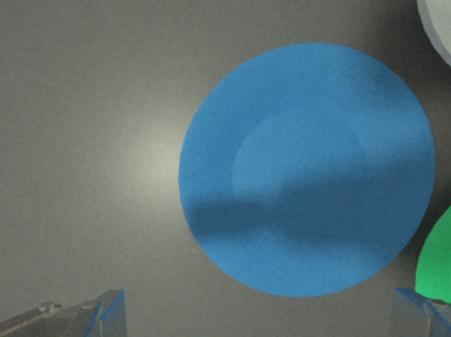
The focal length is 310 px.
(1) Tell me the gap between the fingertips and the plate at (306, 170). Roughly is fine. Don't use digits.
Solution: eighteen centimetres
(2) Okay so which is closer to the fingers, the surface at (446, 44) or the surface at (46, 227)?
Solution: the surface at (446, 44)
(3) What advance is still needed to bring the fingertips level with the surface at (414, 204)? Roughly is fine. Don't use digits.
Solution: fourteen centimetres
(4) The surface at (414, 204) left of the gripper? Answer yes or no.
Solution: no
